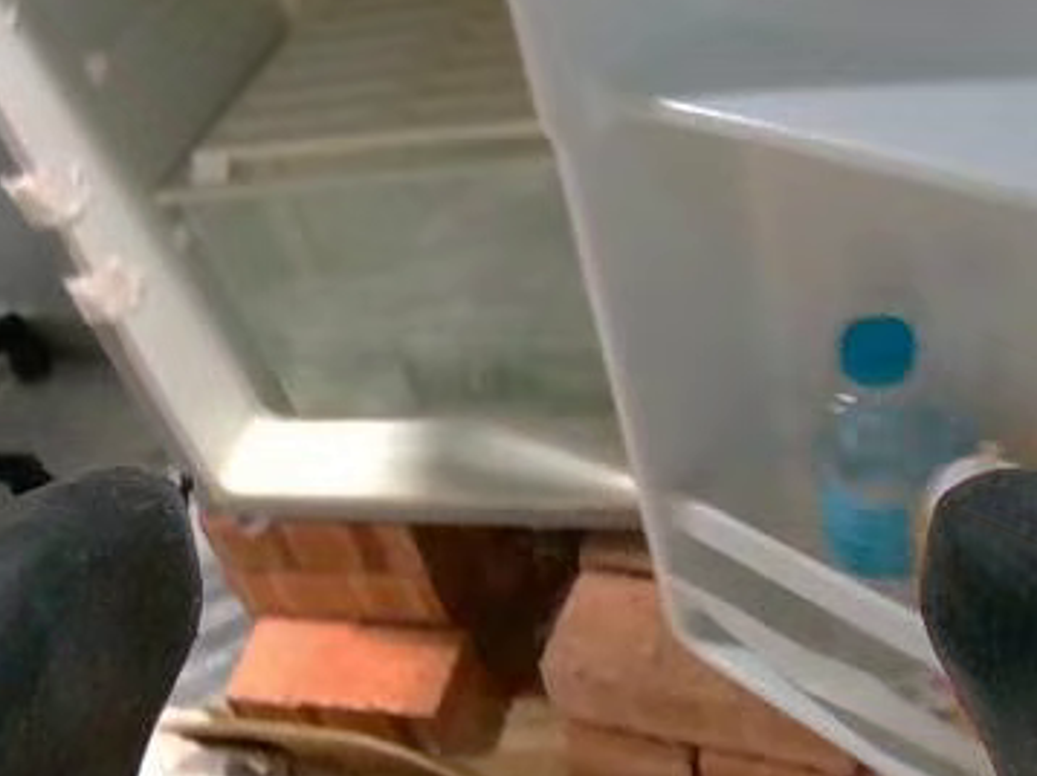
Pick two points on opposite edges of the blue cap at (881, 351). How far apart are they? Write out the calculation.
Physical size: about 3.3 cm
Endpoints: (838, 351), (913, 351)
Size in pixels = 913 - 838 = 75 px
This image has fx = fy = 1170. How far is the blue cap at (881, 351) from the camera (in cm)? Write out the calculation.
Distance from the camera = focal length * physical size / size in pixels = 1170 * 3.3 / 75 = 51.5 cm
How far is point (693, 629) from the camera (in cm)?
65.9
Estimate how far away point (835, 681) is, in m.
0.593
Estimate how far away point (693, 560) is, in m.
0.616
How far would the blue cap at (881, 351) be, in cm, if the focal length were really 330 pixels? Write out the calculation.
Distance from the camera = focal length * physical size / size in pixels = 330 * 3.3 / 75 = 14.5 cm
